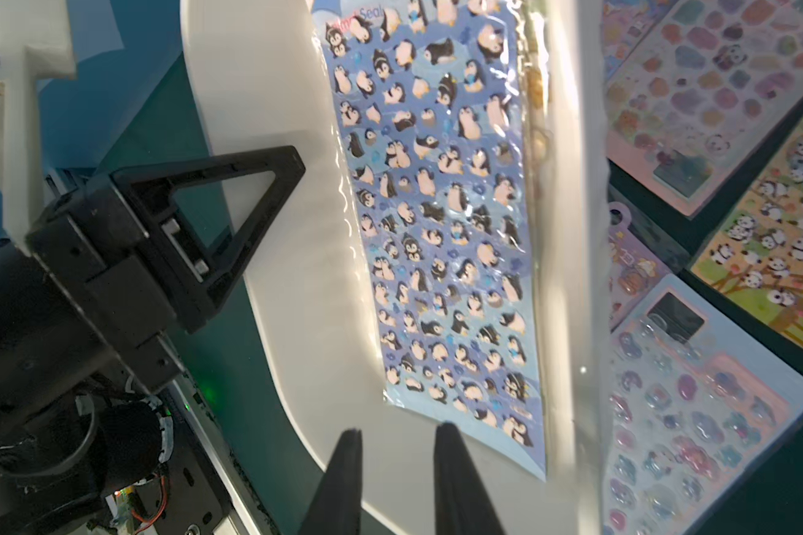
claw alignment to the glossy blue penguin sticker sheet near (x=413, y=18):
6 millimeters to the right and 83 millimeters up.
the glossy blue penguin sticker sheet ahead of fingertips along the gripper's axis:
119 millimeters.
